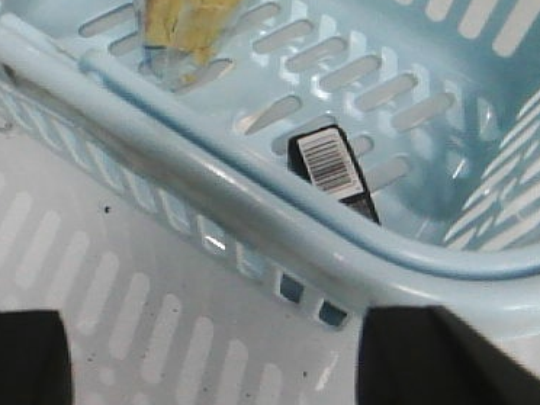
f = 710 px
Tell me the distance between the camera and the surface at (x=517, y=125). In cm, please. The camera is separated from the surface at (x=517, y=125) by 35.4 centimetres.
checking depth order, the surface at (x=186, y=312) or the surface at (x=79, y=118) nearer the camera? Comparing the surface at (x=186, y=312) and the surface at (x=79, y=118), the smaller distance from the camera belongs to the surface at (x=79, y=118).
Is the surface at (x=16, y=160) in excess of 20 centimetres from the lens? Return a boolean. True
Quick check: how far is the surface at (x=517, y=125) from the surface at (x=381, y=44) in cm? Going straight from the surface at (x=517, y=125) to the surface at (x=381, y=44) covers 9.0 centimetres.
Checking: how far is the surface at (x=381, y=44) from my camera right now in cm? The distance from the camera to the surface at (x=381, y=44) is 40.3 centimetres.
How far away from the viewer does the surface at (x=328, y=83) sit in cm? The surface at (x=328, y=83) sits 39.1 centimetres from the camera.
How far does the surface at (x=501, y=57) lie from the point of view of this shot in cm? In this image, the depth of the surface at (x=501, y=57) is roughly 37.7 centimetres.
